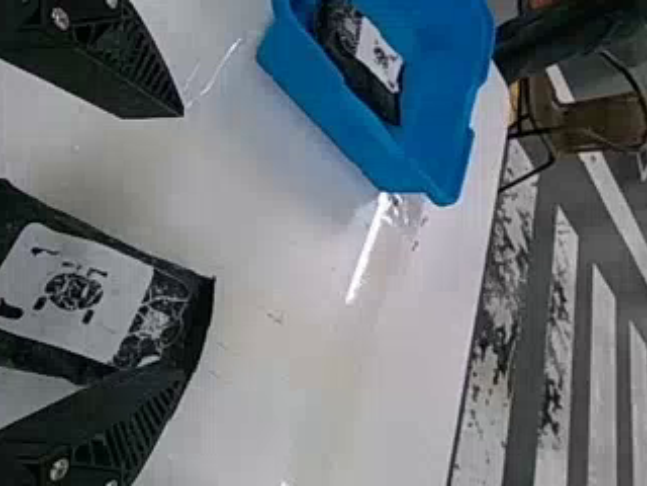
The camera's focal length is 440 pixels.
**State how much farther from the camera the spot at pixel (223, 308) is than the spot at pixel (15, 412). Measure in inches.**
About 3.4 inches.

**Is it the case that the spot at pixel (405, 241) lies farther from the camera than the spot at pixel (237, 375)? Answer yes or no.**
Yes

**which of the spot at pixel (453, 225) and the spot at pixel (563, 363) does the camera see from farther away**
My answer is the spot at pixel (563, 363).

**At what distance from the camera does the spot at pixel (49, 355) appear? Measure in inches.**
Estimated at 8.4 inches.

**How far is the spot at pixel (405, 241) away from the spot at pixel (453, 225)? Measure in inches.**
About 4.2 inches, straight-line.

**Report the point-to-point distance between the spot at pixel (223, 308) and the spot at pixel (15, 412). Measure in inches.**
It comes to 5.0 inches.

